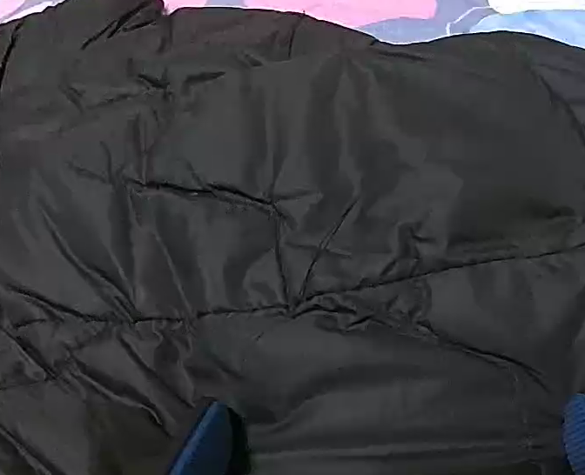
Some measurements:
the spot at pixel (218, 304) vs the spot at pixel (400, 420) nearer ... The spot at pixel (400, 420)
distance from camera to the spot at pixel (141, 466) ... 9cm
the spot at pixel (104, 72) distance from lens ... 22cm
straight-line distance the spot at pixel (44, 448) to the spot at pixel (480, 236) ... 12cm
measured depth of the spot at pixel (44, 448) ... 11cm
